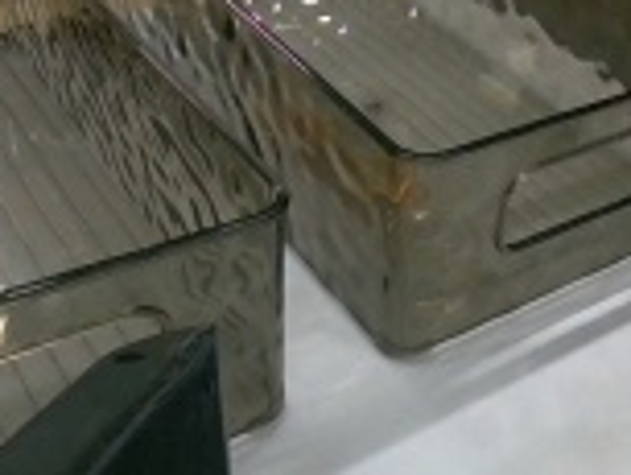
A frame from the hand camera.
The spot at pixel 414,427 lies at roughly 259 mm from the camera.
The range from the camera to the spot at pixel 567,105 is 388 mm.
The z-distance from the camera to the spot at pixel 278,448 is 255 mm.
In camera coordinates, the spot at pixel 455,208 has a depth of 248 mm.
